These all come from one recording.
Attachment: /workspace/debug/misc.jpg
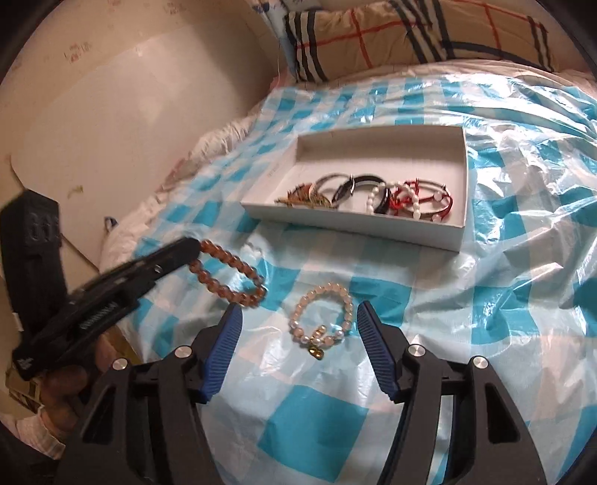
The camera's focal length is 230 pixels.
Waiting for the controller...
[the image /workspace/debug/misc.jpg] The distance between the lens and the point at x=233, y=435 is 11.2 cm.
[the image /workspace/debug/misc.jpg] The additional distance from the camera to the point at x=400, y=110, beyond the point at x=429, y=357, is 30.9 cm.
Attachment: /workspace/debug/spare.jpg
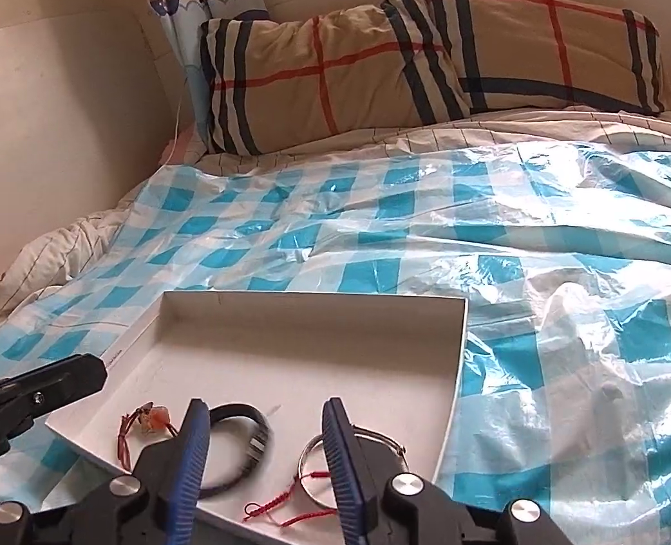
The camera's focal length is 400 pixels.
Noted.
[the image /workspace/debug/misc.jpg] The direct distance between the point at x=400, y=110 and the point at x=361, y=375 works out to 47.6 cm.
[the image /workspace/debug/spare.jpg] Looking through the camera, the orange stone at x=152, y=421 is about 25.3 cm away.
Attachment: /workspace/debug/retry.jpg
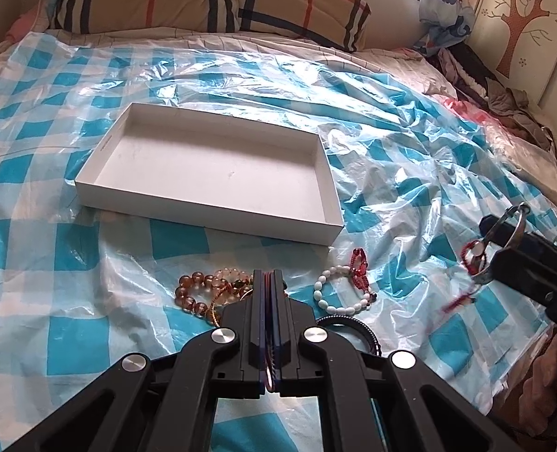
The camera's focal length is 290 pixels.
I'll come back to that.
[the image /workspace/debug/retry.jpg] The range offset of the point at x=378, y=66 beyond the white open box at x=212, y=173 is 58.4 cm.
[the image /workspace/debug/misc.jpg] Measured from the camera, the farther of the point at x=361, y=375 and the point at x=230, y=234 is the point at x=230, y=234.
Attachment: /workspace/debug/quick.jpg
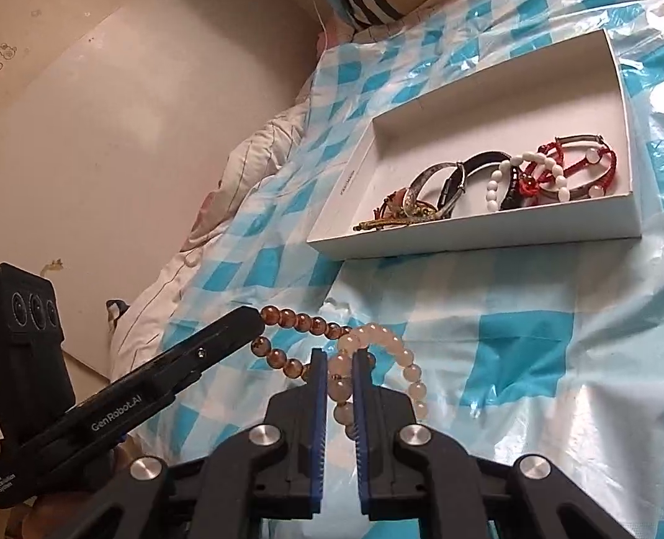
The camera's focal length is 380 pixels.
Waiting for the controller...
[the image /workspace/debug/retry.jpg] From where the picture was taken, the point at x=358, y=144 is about 44.4 cm away.
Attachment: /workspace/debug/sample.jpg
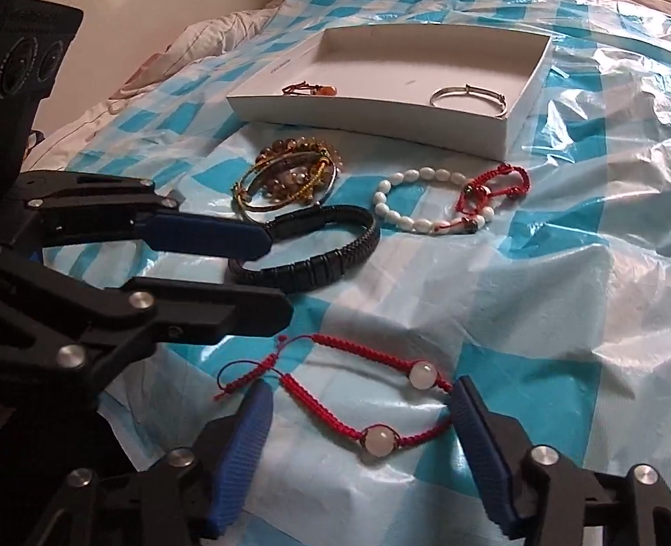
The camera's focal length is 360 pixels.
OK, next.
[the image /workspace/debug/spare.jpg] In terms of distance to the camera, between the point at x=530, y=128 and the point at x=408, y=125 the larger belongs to the point at x=408, y=125.
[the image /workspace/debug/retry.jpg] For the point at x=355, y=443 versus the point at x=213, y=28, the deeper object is the point at x=213, y=28.
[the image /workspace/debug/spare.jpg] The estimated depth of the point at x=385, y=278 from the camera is 36.0 cm.
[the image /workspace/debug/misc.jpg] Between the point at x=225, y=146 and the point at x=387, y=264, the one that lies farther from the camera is the point at x=225, y=146.
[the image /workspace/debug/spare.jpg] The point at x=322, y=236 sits 48.4 cm from the camera.
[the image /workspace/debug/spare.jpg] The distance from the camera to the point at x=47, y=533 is 5.0 cm.
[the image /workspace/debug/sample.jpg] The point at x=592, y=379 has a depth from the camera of 9.6 cm.
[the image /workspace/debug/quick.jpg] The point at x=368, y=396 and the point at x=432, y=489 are 3.8 cm apart.
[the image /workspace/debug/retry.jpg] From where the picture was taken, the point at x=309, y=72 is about 70.7 cm away.
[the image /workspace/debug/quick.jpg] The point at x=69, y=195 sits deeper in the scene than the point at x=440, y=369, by 50.3 cm.
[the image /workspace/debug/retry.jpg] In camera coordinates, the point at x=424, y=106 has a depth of 68.8 cm.
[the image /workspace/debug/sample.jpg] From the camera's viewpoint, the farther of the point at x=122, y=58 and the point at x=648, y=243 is the point at x=122, y=58.
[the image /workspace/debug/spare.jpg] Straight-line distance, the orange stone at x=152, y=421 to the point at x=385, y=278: 23.2 cm.
